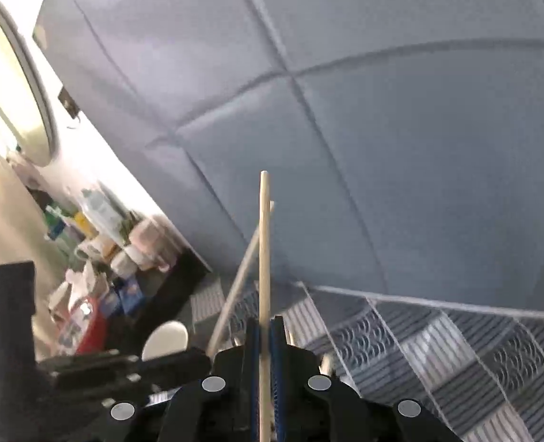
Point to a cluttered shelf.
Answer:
(107, 260)

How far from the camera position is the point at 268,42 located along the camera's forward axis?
0.21 meters

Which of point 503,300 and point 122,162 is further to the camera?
point 122,162

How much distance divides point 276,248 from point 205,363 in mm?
278

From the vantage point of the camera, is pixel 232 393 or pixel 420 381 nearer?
pixel 232 393

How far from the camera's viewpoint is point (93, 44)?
11.00 inches

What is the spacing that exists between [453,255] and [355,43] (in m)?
0.23

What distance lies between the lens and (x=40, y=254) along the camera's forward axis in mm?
816

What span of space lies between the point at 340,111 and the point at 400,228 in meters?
0.14

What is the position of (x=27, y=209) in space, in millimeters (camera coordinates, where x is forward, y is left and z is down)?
(797, 883, -73)

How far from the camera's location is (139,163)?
0.44 meters

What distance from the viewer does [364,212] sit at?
293 millimetres

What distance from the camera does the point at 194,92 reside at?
0.917 feet

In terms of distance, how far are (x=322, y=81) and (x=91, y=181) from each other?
0.62 metres

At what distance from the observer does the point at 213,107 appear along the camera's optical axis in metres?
0.29

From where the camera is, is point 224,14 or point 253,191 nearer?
point 224,14

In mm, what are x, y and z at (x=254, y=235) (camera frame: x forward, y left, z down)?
(434, 26, 22)

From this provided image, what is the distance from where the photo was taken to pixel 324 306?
0.43 m
